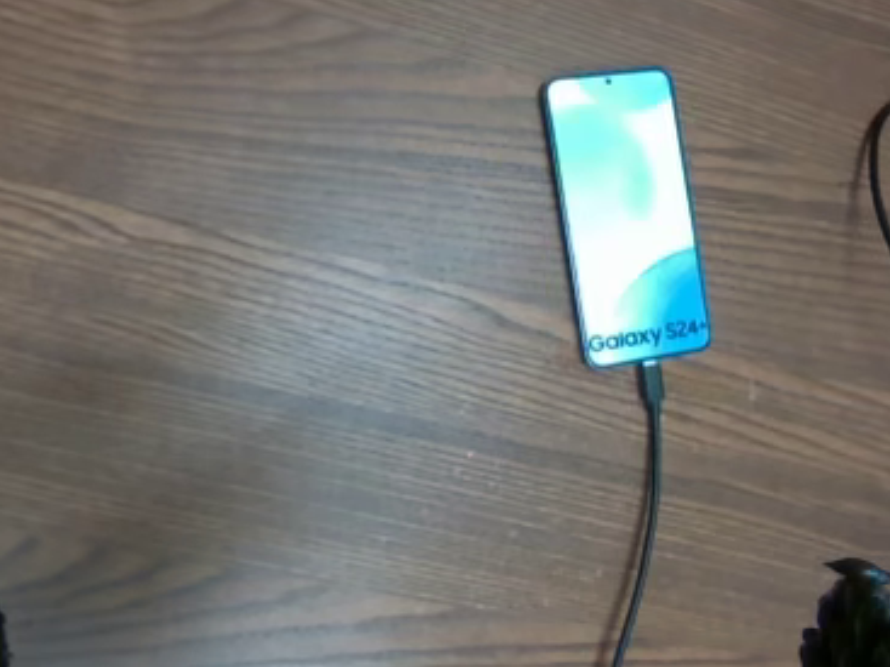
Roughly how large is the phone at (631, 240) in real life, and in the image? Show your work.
Physical span ~ 15.5 cm
Edge pixels: (605, 75), (651, 359)
Span in pixels = sqrt((651 - 605)**2 + (359 - 75)**2) = 288 px
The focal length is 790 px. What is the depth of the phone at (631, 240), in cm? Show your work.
Depth = focal length * physical span / span in pixels = 790 * 15.5 / 288 = 42.5 cm
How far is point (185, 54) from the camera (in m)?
0.389
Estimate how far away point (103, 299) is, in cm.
37.9
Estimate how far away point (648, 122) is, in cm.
42.7
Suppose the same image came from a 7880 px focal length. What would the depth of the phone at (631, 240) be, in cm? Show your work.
Depth = focal length * physical span / span in pixels = 7880 * 15.5 / 288 = 424.1 cm
